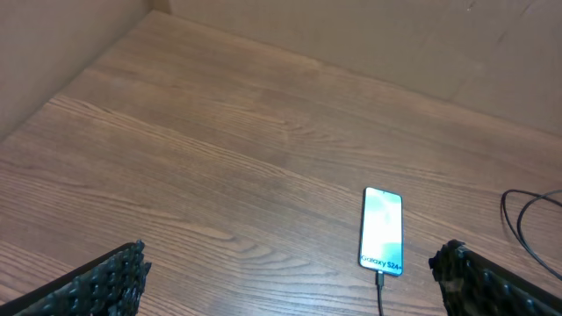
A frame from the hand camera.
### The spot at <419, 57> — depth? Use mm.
703 mm.

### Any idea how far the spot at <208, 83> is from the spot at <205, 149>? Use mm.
190 mm.

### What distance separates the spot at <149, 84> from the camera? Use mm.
641 mm.

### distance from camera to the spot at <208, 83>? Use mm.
670 mm.

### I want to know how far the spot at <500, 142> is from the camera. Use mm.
709 mm.

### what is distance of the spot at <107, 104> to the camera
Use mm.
593 mm.

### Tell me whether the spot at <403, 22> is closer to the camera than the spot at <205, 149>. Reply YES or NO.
NO.

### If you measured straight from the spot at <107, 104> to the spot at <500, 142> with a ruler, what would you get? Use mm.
922 mm.

